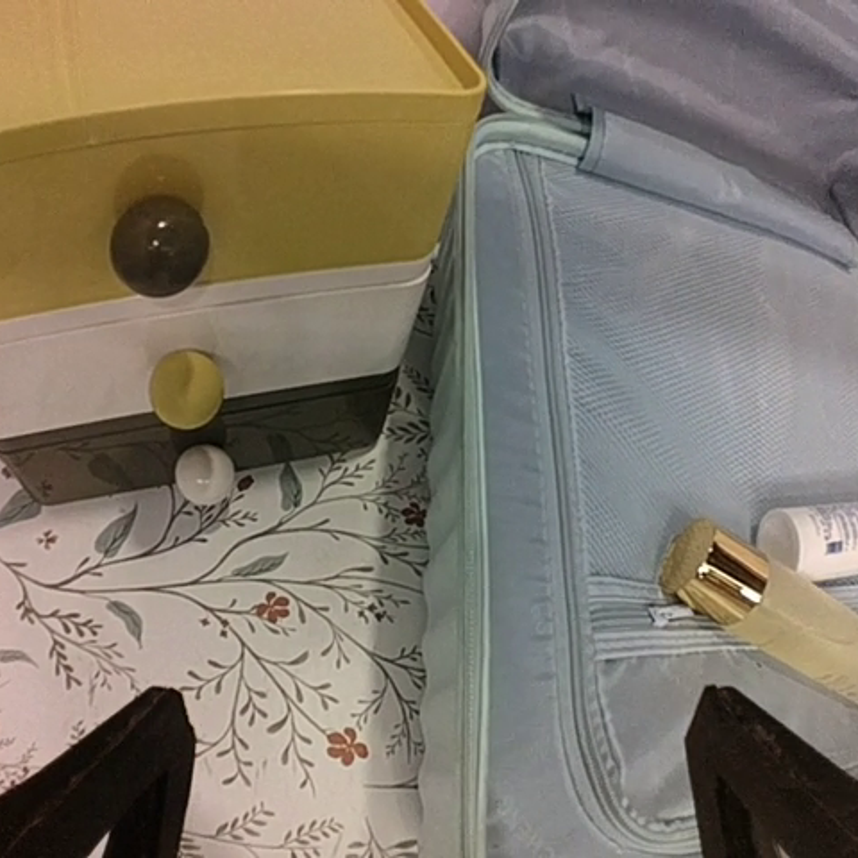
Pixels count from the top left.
Input: If the camera pans left, will the yellow-topped drawer box at pixel column 159, row 215 drift toward the middle of the frame?
1. yes
2. no
Output: 1.
Input: Which edge of the photo, left or right, is the yellow-topped drawer box at pixel column 159, row 215 nearer to?
1. right
2. left
Output: 2.
Input: Which side of the gold-capped bottle at pixel column 785, row 617 do I put my fingers on to slide it closer to the gripper, left or right, in the camera view?
1. right
2. left
Output: 1.
Input: After exchanging the two side halves of this picture, would the right half contain the white tube?
1. yes
2. no
Output: 2.
